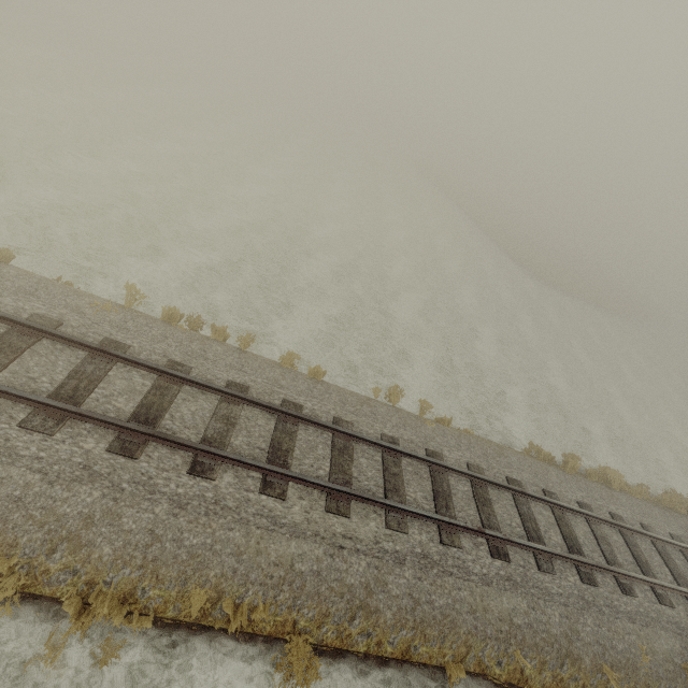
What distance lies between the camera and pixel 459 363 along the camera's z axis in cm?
1605

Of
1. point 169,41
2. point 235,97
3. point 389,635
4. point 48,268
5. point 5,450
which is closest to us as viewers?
point 5,450

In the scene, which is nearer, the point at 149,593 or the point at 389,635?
the point at 149,593

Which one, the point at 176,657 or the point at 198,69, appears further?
the point at 198,69

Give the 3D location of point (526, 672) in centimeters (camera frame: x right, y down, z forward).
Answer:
(375, 675, 707)

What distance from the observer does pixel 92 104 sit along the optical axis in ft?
65.3

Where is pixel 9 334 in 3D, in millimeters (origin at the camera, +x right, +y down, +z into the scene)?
(-6647, -181, 6828)

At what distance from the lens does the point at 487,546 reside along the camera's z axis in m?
8.24

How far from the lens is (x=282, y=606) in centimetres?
592

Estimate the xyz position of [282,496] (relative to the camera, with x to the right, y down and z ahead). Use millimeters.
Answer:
(-1237, 3045, 6887)

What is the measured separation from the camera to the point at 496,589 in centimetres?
770

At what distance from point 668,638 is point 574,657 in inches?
145

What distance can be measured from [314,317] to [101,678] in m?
10.8

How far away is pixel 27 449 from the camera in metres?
5.68

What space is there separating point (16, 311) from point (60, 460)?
3784mm

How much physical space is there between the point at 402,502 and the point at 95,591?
19.1 ft

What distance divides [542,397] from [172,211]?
64.2 ft

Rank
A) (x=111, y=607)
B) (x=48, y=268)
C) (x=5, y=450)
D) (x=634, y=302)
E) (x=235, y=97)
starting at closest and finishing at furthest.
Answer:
(x=111, y=607) → (x=5, y=450) → (x=48, y=268) → (x=235, y=97) → (x=634, y=302)

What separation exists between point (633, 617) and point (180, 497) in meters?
11.4

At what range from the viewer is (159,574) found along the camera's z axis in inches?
215
